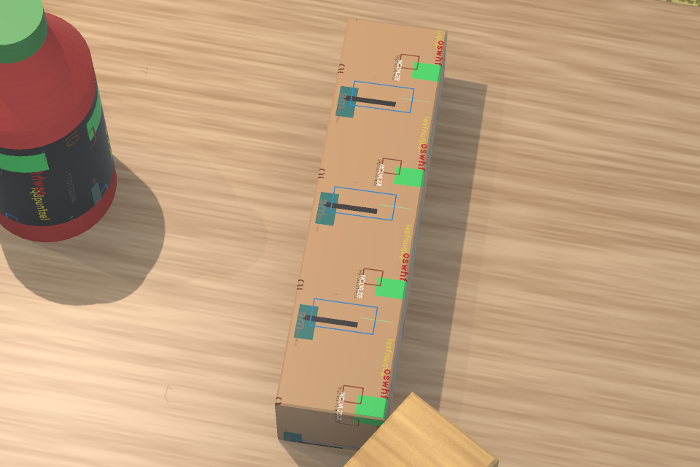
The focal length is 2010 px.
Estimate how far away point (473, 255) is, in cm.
87.6
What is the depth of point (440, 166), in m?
0.897
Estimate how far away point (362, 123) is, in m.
0.862
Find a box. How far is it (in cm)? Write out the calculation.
Pixel: (362, 236)
Edges: (326, 446), (394, 24)
Apparent size = sqrt((394 - 326)^2 + (446 - 24)^2) = 427 px
Real size ≈ 19.1 cm
Depth = focal length * real size / apparent size = 2010 * 19.1 / 427 = 89.9 cm
